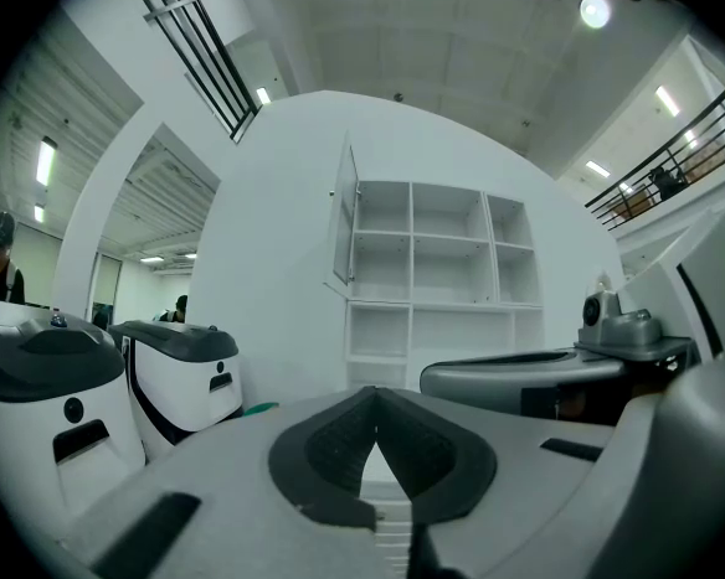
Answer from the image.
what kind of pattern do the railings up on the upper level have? they're made of dark parallel bars running in lines.
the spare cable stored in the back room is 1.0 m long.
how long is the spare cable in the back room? the spare cable is 1.0 m long.
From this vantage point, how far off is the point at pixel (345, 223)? The point at pixel (345, 223) appears at a camera distance of 0.707 metres.
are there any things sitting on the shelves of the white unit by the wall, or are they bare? the shelves look empty.
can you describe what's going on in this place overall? it's a wide fisheye view of a bright, mostly white indoor space with high ceilings and railings on an upper level. a white shelving unit stands against the wall, with grey, black and white machines around it. a couple of people are partly visible on the left.
